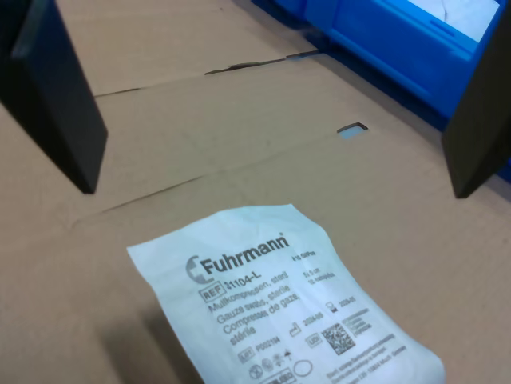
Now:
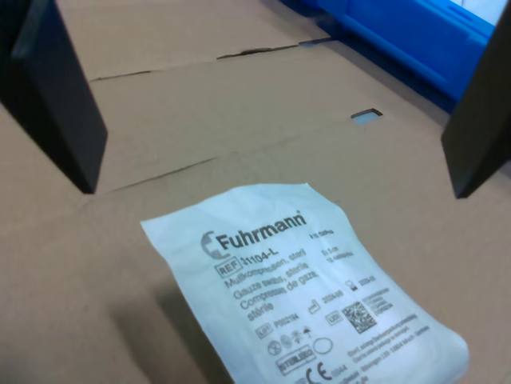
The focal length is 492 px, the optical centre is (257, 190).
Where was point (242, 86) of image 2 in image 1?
[230, 101]
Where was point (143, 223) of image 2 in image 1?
[129, 249]
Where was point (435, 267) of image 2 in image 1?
[416, 282]
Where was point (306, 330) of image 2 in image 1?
[287, 353]
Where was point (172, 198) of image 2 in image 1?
[160, 217]
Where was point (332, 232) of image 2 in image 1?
[314, 253]
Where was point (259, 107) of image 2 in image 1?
[247, 123]
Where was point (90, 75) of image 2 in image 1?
hidden
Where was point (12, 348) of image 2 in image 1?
[3, 372]
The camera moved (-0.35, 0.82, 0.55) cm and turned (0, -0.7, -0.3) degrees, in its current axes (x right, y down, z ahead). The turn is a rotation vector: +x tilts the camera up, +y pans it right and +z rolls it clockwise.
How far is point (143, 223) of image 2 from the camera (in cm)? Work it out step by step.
Match in image 1: (129, 249)
Lens distortion: small
Corrected for the turn = (129, 249) rotated by (0, 0.7, 0.3) degrees = (135, 248)
Disparity in y = 248 - 223 = 25 px
Pixels from centre = 248 - 190 = 58 px
Depth = (focal length * move down - pixels from centre * move ahead) / disparity = (492 * 0.82 - 58 * 0.55) / 25 = (403.44 - 31.9) / 25 = 371.54 / 25 = 14.9 cm
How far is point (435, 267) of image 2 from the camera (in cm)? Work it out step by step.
Match in image 1: (416, 282)
Lens distortion: small
Corrected for the turn = (416, 282) rotated by (0, 0.7, 0.3) degrees = (422, 283)
Disparity in y = 283 - 267 = 16 px
Pixels from centre = 283 - 190 = 93 px
Depth = (focal length * move down - pixels from centre * move ahead) / disparity = (492 * 0.82 - 93 * 0.55) / 16 = (403.44 - 51.15) / 16 = 352.29 / 16 = 22.0 cm
